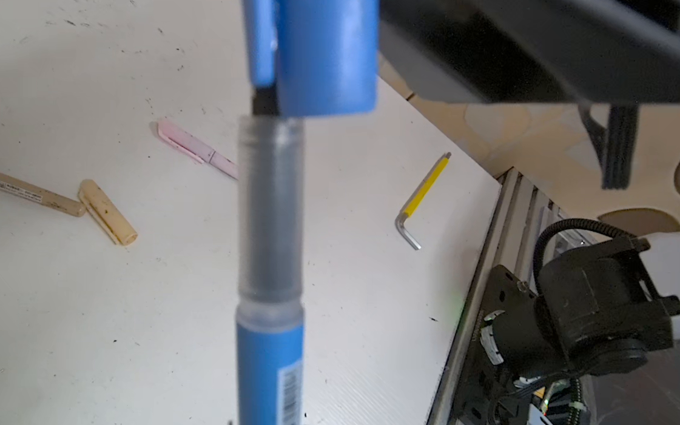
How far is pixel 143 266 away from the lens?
29.2 cm

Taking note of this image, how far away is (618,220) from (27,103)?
0.763 m

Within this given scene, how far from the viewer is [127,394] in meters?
0.244

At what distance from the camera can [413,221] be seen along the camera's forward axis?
49.0 centimetres

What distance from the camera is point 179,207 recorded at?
335mm

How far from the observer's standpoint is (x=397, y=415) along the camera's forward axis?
1.146ft

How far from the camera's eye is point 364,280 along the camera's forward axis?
40.6 cm

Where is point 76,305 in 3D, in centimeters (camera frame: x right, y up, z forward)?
(-18.3, -6.1, 25.2)

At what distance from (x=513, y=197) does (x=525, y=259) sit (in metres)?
0.101

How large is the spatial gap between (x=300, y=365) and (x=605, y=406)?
0.545 m

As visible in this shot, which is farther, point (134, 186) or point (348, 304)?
point (348, 304)

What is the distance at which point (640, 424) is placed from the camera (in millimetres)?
509

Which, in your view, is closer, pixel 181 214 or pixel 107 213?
pixel 107 213

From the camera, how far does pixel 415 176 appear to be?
54.1cm

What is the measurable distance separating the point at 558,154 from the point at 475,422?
422mm

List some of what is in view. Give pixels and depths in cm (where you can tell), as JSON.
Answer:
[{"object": "blue cap", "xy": [323, 22]}, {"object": "blue pen", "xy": [267, 356], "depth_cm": 6.1}]

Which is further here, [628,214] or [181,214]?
[628,214]

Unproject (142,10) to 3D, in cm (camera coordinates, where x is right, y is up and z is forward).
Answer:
(-22.5, 21.5, 43.4)
